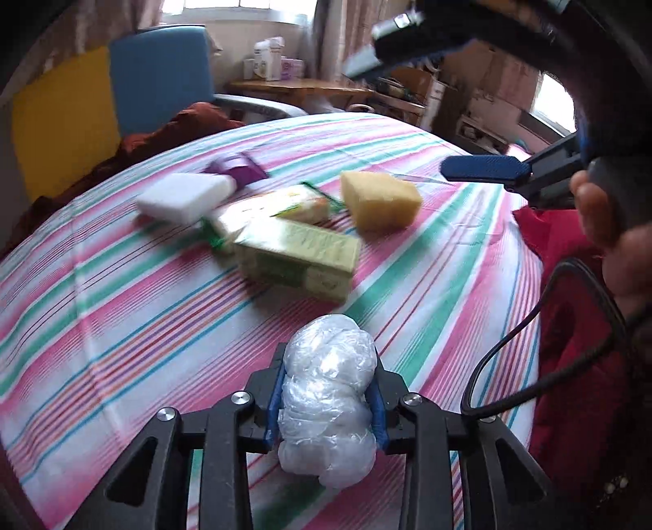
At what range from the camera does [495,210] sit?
294mm

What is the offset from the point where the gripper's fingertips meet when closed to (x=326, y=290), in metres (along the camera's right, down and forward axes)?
(0.001, -0.031, 0.023)

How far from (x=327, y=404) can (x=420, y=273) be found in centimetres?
13.9

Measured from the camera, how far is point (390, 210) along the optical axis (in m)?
0.195

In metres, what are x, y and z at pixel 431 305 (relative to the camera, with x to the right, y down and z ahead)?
(0.075, 0.014, 0.165)

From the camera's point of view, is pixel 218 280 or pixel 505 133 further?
pixel 505 133

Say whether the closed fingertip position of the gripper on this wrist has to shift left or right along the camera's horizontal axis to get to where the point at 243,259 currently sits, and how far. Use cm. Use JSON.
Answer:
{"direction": "left", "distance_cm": 5.0}

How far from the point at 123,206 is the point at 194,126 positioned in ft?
0.801

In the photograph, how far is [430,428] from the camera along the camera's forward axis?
6.1 centimetres

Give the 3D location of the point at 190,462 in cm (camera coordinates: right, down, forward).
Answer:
(-4.5, 6.0, 6.0)

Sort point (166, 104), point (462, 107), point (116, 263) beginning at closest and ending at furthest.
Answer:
point (116, 263) < point (166, 104) < point (462, 107)

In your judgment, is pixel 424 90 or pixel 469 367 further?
pixel 424 90

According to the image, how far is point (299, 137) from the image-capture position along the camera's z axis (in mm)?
359

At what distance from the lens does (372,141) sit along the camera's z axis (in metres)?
0.397

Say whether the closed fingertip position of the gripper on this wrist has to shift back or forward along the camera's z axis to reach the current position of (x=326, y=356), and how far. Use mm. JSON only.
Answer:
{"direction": "back", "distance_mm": 37}

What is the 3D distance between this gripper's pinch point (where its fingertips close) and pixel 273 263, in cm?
5.8

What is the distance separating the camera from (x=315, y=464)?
0.236 ft

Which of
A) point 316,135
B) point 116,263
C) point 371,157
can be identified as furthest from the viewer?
point 316,135

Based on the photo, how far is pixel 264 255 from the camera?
143 mm

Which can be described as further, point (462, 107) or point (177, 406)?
point (462, 107)

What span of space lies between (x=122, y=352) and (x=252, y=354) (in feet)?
0.281

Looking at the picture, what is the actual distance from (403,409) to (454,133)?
9.159 feet

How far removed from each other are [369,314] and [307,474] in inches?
4.01

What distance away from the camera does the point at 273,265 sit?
0.484ft

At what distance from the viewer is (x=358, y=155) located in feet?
1.104

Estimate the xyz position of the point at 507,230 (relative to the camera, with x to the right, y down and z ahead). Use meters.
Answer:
(0.238, -0.071, 0.258)

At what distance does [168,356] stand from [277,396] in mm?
81
